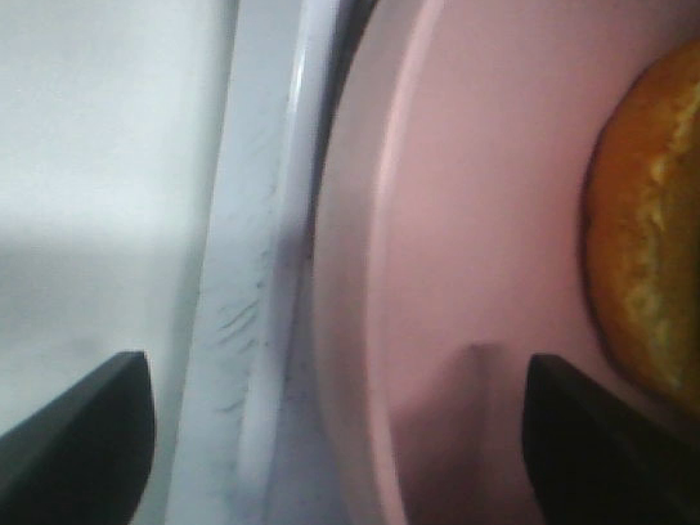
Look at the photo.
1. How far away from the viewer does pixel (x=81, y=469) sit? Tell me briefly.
The camera is 89 millimetres from pixel (x=81, y=469).
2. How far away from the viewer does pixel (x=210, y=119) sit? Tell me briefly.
The camera is 168 millimetres from pixel (x=210, y=119).
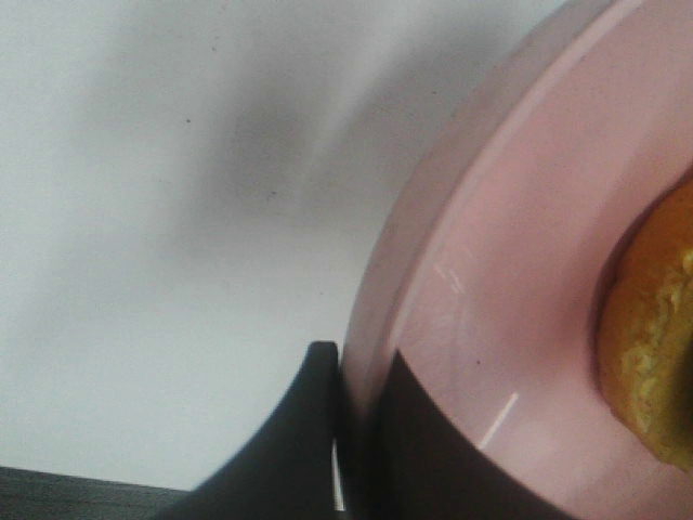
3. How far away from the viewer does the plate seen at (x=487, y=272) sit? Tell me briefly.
The camera is 114 millimetres from the plate seen at (x=487, y=272).
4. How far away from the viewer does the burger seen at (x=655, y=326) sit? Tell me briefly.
The camera is 124 millimetres from the burger seen at (x=655, y=326).
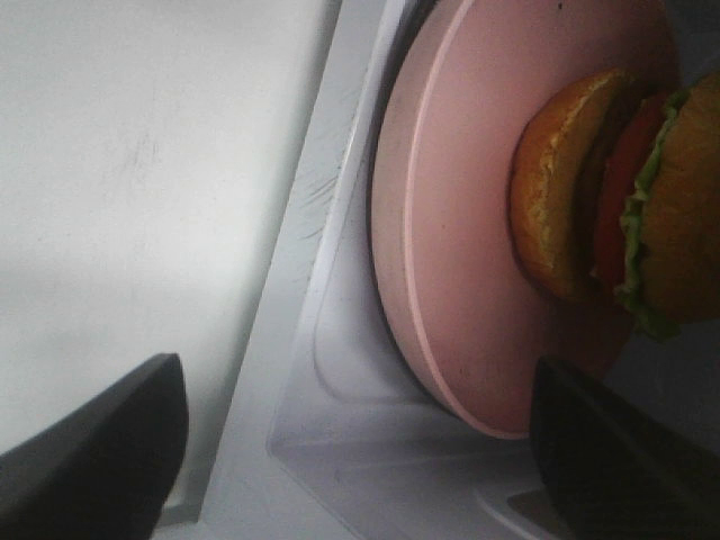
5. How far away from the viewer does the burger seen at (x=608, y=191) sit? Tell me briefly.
The camera is 239 millimetres from the burger seen at (x=608, y=191).
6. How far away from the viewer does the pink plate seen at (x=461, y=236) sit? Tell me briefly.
The camera is 251 millimetres from the pink plate seen at (x=461, y=236).
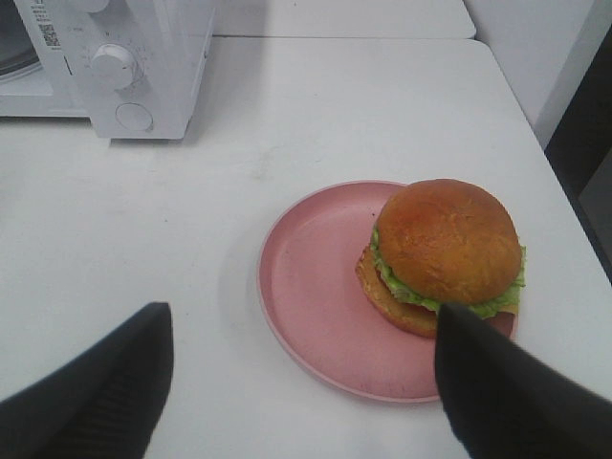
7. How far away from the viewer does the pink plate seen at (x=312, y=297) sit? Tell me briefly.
The camera is 396 millimetres from the pink plate seen at (x=312, y=297).
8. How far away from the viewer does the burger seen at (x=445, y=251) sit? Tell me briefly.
The camera is 314 millimetres from the burger seen at (x=445, y=251).
